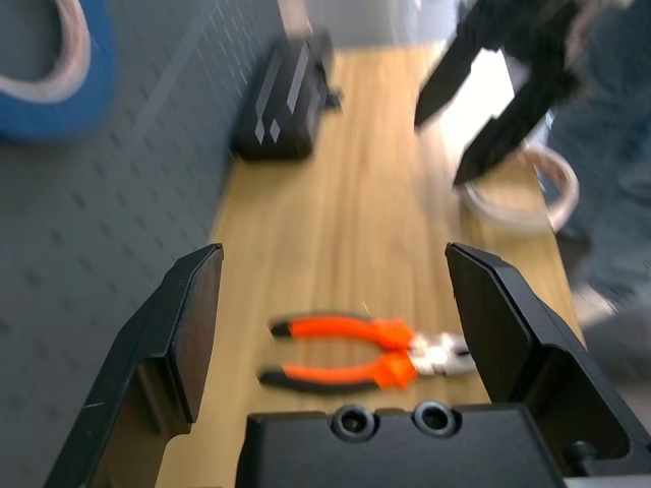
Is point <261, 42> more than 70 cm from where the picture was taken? no
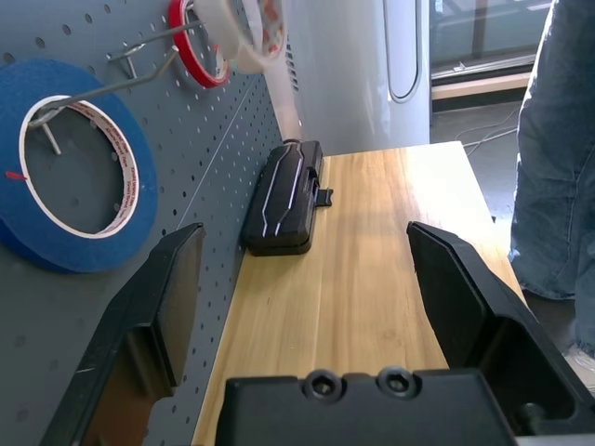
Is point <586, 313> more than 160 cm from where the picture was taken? no
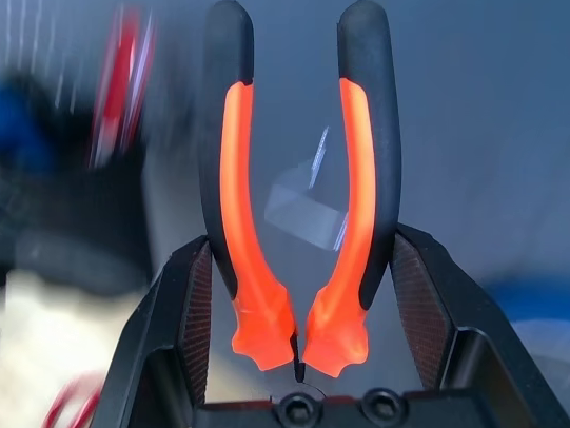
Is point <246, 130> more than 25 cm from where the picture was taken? no
